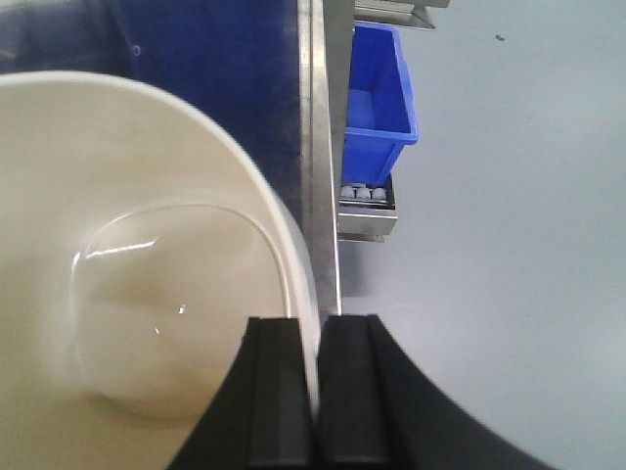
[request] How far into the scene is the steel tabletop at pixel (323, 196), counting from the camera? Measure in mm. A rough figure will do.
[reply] 363 mm
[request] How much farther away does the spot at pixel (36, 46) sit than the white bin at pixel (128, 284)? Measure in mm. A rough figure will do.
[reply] 258 mm
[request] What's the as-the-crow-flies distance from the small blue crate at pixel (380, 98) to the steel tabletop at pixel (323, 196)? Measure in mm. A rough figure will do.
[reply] 940 mm
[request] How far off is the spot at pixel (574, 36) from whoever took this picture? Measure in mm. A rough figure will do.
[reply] 1943 mm
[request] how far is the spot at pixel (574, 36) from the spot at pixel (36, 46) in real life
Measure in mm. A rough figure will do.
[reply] 2046 mm
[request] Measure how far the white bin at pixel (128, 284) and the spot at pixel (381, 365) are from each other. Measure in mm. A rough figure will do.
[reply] 156 mm
